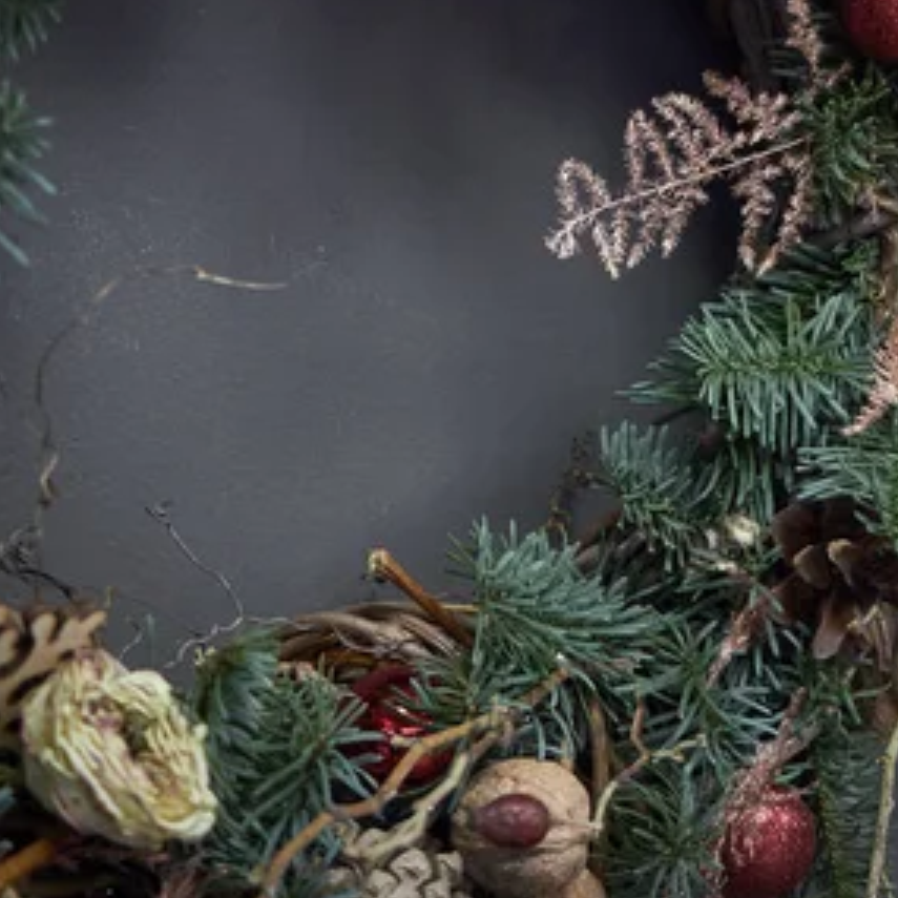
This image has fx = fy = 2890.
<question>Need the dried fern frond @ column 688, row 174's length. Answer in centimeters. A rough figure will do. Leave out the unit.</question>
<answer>8</answer>
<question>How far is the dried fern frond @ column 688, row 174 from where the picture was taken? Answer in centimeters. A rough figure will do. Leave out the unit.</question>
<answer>88</answer>
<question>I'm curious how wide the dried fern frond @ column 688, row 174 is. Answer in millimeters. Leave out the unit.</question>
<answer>58</answer>
